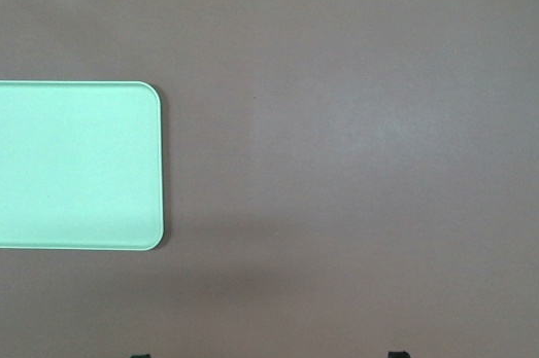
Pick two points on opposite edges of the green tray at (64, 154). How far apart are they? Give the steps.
Actual size ~ 26.5 cm
Edges: (63, 82), (63, 248)
Apparent size = 248 - 82 = 166 px
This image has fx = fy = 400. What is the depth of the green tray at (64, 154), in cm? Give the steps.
Depth = focal length * actual size / apparent size = 400 * 26.5 / 166 = 63.9 cm
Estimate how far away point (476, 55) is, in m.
0.601
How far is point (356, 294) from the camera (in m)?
0.650
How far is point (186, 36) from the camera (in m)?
0.609
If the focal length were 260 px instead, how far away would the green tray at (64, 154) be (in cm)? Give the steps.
Depth = focal length * actual size / apparent size = 260 * 26.5 / 166 = 41.5 cm
